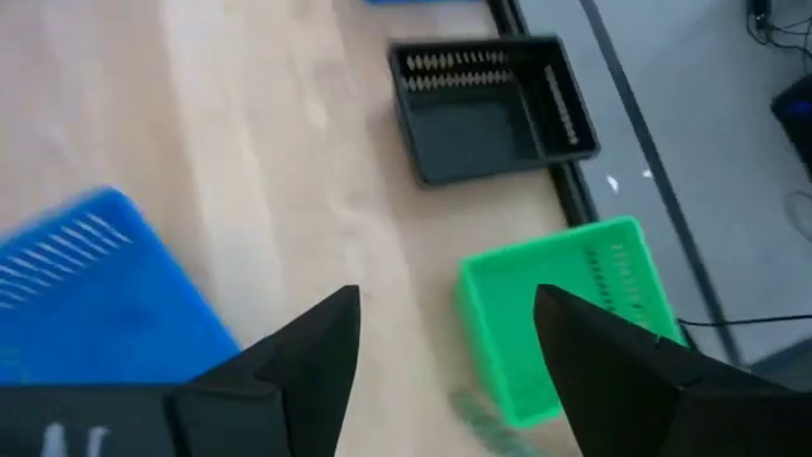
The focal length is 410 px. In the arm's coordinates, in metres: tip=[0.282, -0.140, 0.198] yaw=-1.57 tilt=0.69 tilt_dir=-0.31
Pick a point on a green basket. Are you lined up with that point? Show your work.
Green basket: pixel (590, 259)
Spot straight below the gripper: (354, 334)
Error right in the image ≈ 0.192 m
Error up in the image ≈ 0.064 m
Image right, in the arm's axes = (cos(yaw), sin(yaw)) = (cos(-1.57), sin(-1.57)) = (0.001, -1.000)
Image up, in the arm's axes = (-sin(yaw), cos(yaw)) = (1.000, 0.001)
Move = error right × image right + error up × image up = 0.192 × (0.001, -1.000) + 0.064 × (1.000, 0.001) = (0.064, -0.192) m
New position = tip + move = (0.282, -0.140) + (0.064, -0.192) = (0.346, -0.332) m
Length of the move = √(0.064² + (-0.192)²) = 0.202 m
Lined up (within 0.02 m)? 0.202 ≥ 0.02, so no
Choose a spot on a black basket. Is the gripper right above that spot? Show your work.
Black basket: pixel (491, 109)
Spot straight below the gripper: (354, 334)
Error right in the image ≈ 0.113 m
Error up in the image ≈ 0.200 m
Image right, in the arm's axes = (cos(yaw), sin(yaw)) = (cos(-1.57), sin(-1.57)) = (0.001, -1.000)
Image up, in the arm's axes = (-sin(yaw), cos(yaw)) = (1.000, 0.001)
Move = error right × image right + error up × image up = 0.113 × (0.001, -1.000) + 0.200 × (1.000, 0.001) = (0.200, -0.113) m
New position = tip + move = (0.282, -0.140) + (0.200, -0.113) = (0.482, -0.253) m
Length of the move = √(0.200² + (-0.113)²) = 0.230 m
Lined up (within 0.02 m)? 0.230 ≥ 0.02, so no
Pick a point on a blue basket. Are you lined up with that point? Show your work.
Blue basket: pixel (108, 319)
Spot straight below the gripper: (354, 334)
Error right in the image ≈ -0.160 m
Error up in the image ≈ 0.006 m
Image right, in the arm's axes = (cos(yaw), sin(yaw)) = (cos(-1.57), sin(-1.57)) = (0.001, -1.000)
Image up, in the arm's axes = (-sin(yaw), cos(yaw)) = (1.000, 0.001)
Move = error right × image right + error up × image up = -0.160 × (0.001, -1.000) + 0.006 × (1.000, 0.001) = (0.006, 0.160) m
New position = tip + move = (0.282, -0.140) + (0.006, 0.160) = (0.288, 0.020) m
Length of the move = √(0.006² + 0.160²) = 0.160 m
Lined up (within 0.02 m)? 0.160 ≥ 0.02, so no
